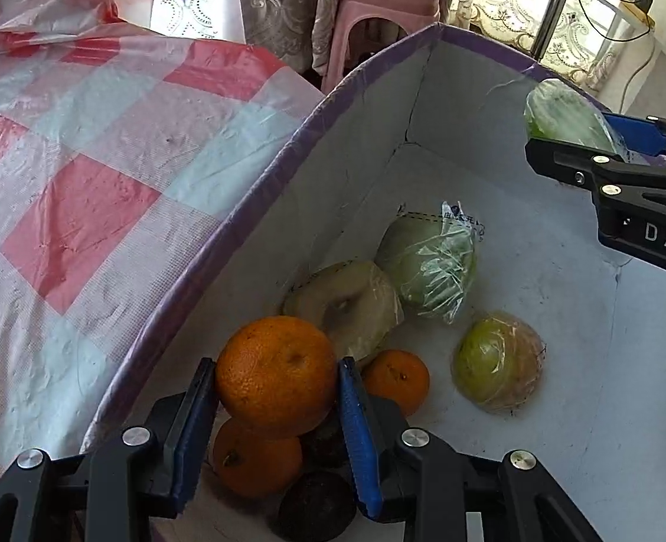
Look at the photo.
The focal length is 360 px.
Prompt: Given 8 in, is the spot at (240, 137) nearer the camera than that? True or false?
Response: true

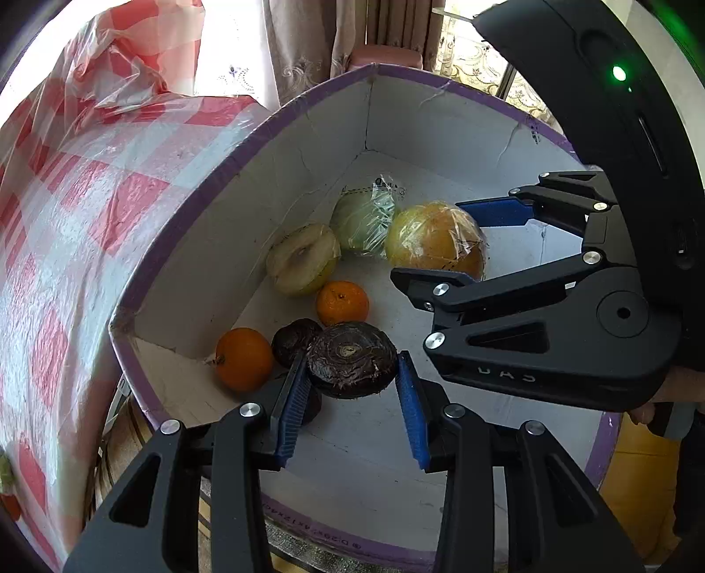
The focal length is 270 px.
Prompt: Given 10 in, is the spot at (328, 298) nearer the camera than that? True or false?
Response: true

